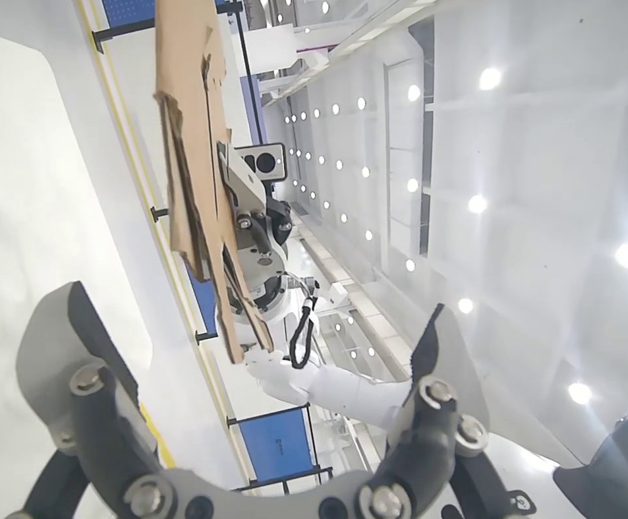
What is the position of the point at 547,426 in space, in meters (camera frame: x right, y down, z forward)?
(2.923, 2.061, 3.973)

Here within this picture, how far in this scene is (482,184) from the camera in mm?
4491

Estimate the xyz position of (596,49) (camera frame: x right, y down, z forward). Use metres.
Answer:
(2.644, -1.970, 3.194)

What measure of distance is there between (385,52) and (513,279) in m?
4.11

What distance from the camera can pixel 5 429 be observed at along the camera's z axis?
0.766 feet

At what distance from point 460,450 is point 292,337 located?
225mm

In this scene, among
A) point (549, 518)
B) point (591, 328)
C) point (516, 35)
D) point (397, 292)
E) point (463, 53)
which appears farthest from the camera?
point (397, 292)

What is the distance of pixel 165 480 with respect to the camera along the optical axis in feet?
0.17

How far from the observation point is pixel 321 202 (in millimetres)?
7987

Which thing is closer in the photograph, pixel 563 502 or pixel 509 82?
pixel 563 502

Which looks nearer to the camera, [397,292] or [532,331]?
[532,331]

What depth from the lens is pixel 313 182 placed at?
8066 millimetres

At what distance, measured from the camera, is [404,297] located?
20.176ft

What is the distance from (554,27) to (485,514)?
4824 mm

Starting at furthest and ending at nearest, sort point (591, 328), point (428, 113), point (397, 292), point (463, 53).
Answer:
1. point (397, 292)
2. point (428, 113)
3. point (463, 53)
4. point (591, 328)

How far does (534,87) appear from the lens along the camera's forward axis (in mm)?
3773

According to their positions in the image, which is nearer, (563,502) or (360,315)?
(563,502)

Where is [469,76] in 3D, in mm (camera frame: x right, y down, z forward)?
(1995, -2355, 4455)

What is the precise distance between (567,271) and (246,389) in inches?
155.39

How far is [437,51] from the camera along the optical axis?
15.875 feet

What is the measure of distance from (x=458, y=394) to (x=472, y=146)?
514.9 cm

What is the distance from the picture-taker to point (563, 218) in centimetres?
368.4

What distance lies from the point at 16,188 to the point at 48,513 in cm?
42.9
